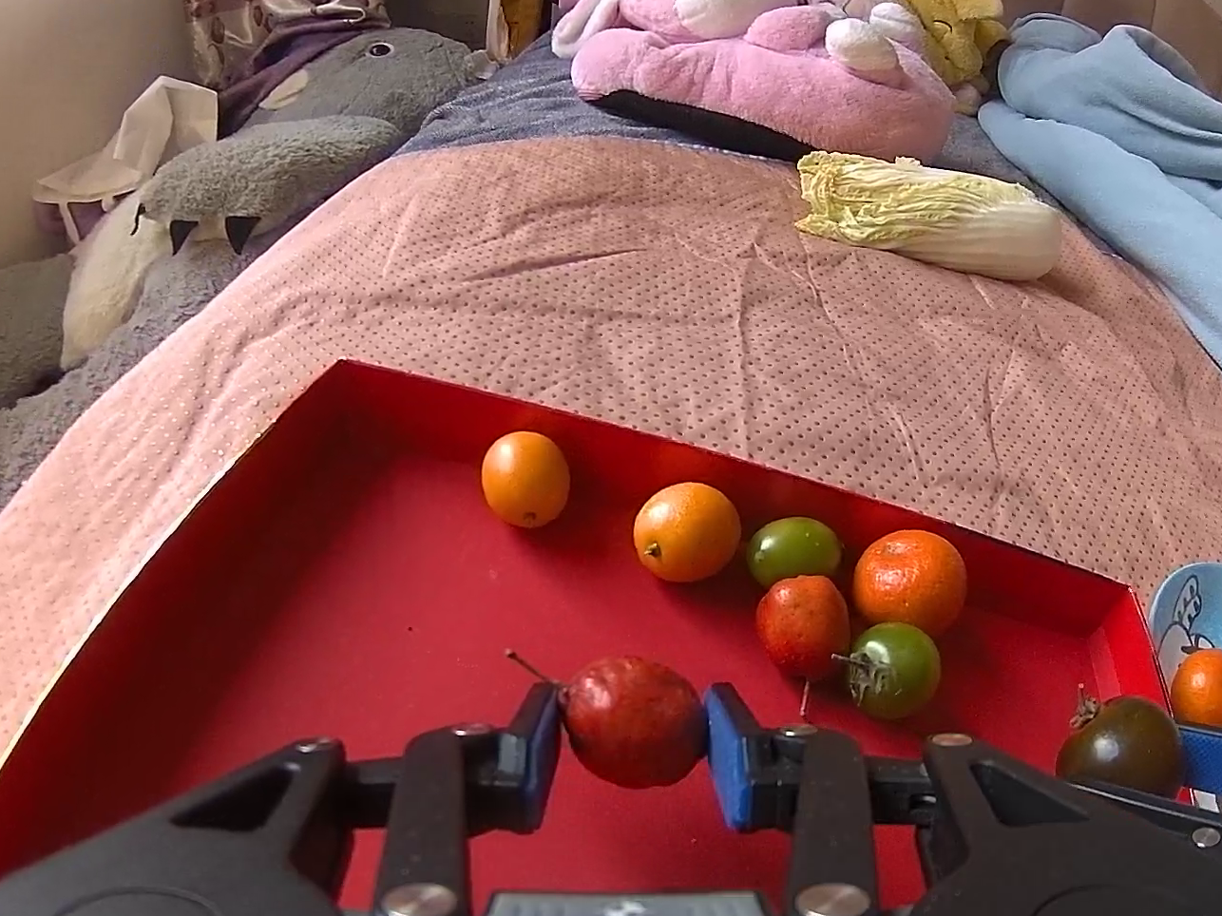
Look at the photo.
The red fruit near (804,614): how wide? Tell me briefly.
The red fruit near (804,614) is roughly 28 millimetres across.
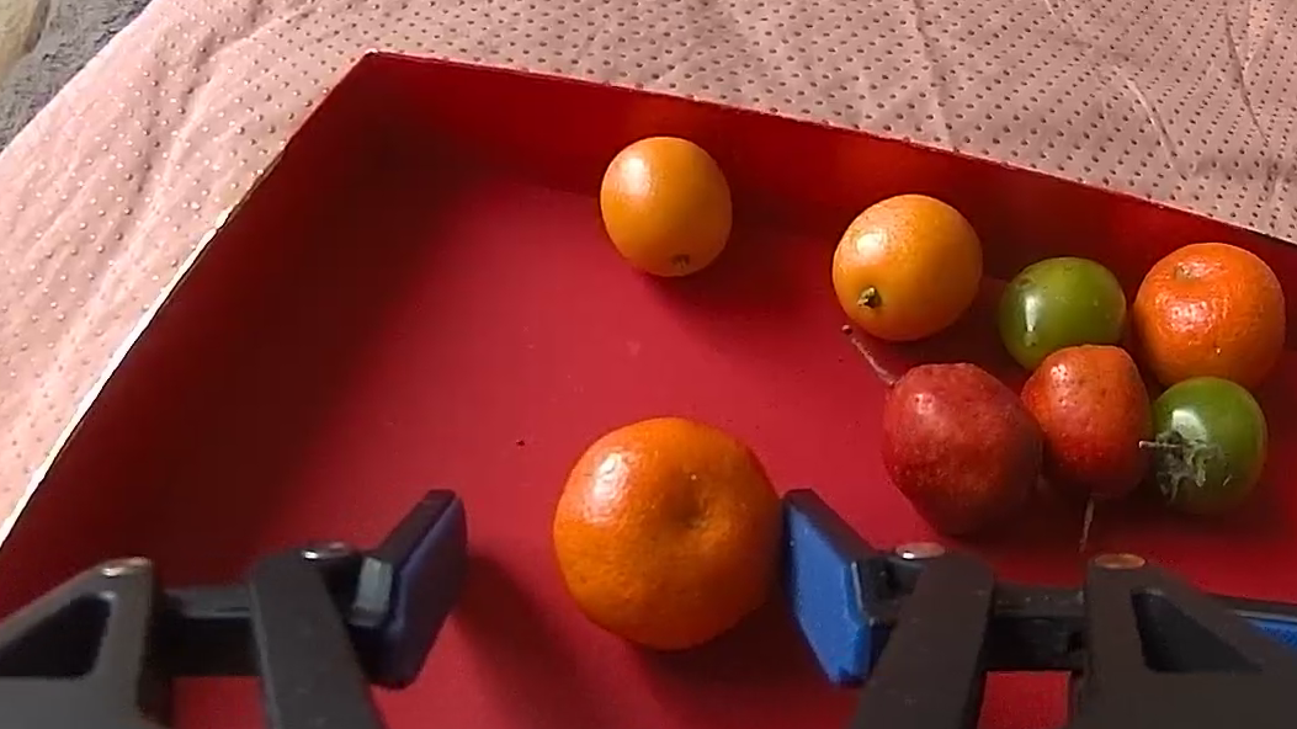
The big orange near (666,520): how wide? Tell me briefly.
The big orange near (666,520) is roughly 37 millimetres across.
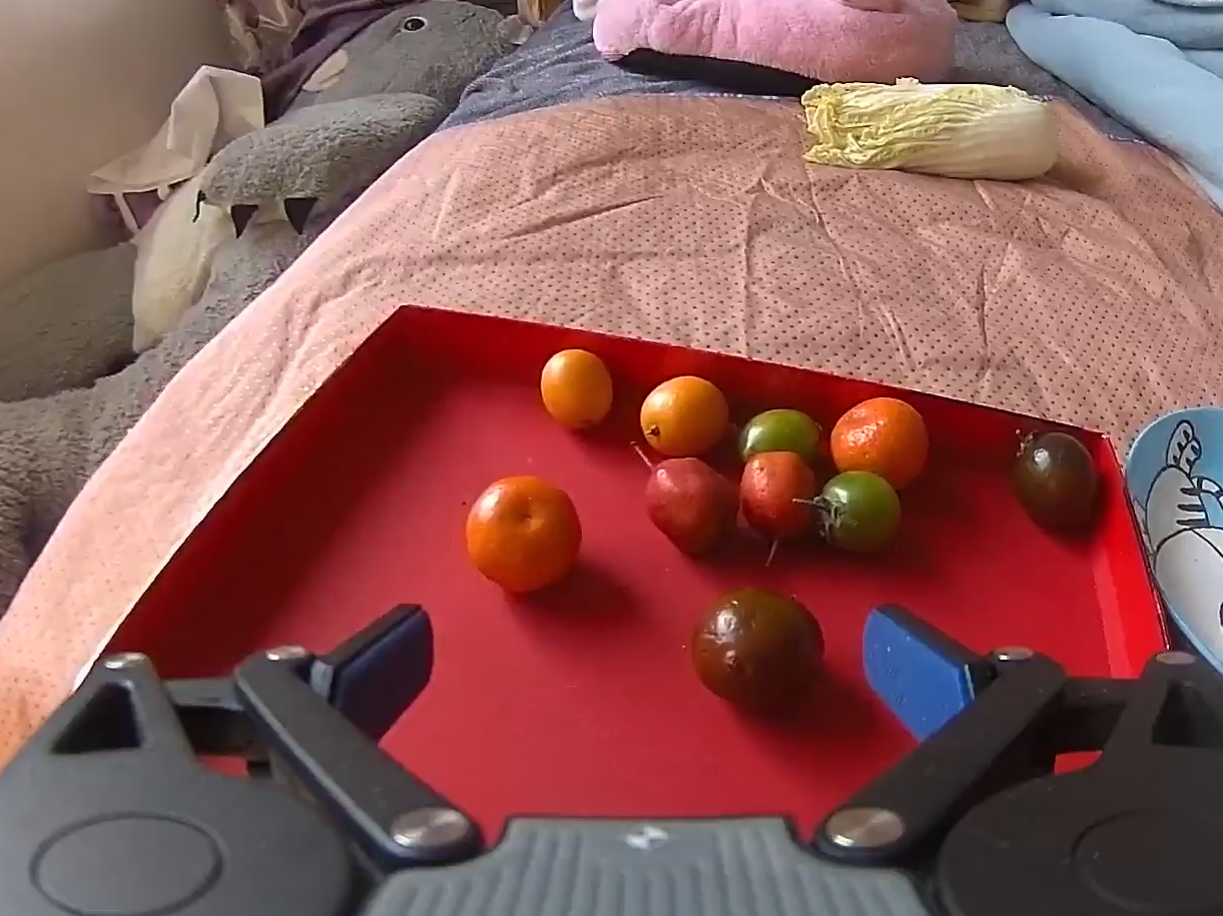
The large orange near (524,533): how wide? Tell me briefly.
The large orange near (524,533) is roughly 38 millimetres across.
